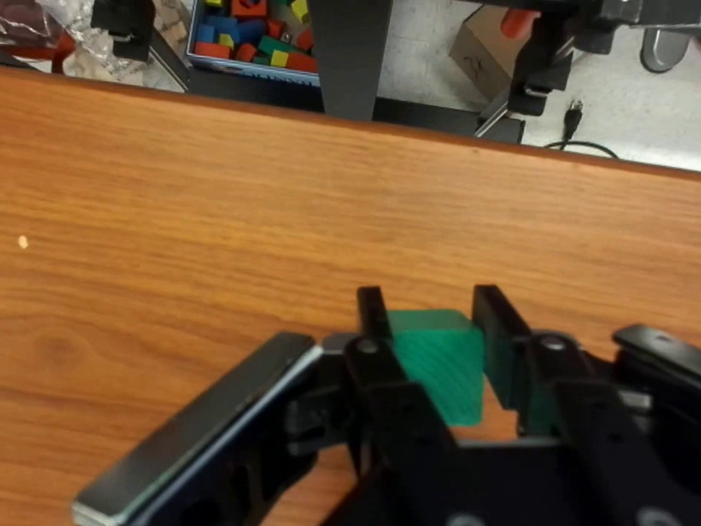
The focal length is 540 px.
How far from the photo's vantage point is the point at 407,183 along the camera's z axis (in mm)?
257

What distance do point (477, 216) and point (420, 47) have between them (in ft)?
2.782

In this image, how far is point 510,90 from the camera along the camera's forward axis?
13.86 inches

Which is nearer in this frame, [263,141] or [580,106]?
[263,141]

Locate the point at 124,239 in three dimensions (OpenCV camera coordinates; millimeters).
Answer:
(-109, -11, 259)

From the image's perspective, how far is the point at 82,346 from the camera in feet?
0.854

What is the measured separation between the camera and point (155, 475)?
0.086m

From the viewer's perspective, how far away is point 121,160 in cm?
25.8

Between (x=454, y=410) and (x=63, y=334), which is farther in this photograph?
(x=63, y=334)

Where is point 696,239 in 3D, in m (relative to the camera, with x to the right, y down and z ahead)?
(0.164, -0.011, 0.256)

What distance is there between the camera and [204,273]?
0.848ft

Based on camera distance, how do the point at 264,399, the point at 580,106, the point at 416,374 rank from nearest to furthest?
the point at 264,399 → the point at 416,374 → the point at 580,106

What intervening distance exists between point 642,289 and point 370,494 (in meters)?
0.219

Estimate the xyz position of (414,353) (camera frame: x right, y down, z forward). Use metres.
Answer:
(0.019, 0.028, 0.164)

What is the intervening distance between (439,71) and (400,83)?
76 mm

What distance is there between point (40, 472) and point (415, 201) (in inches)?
8.93

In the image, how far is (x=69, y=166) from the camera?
25.8 cm

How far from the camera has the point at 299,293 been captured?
0.258 m

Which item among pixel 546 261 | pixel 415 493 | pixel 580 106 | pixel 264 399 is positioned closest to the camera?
pixel 415 493

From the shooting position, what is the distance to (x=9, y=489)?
10.37 inches

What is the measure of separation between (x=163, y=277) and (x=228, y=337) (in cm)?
4.3

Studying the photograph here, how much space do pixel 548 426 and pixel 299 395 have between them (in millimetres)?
51

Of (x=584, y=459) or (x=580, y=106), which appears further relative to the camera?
(x=580, y=106)
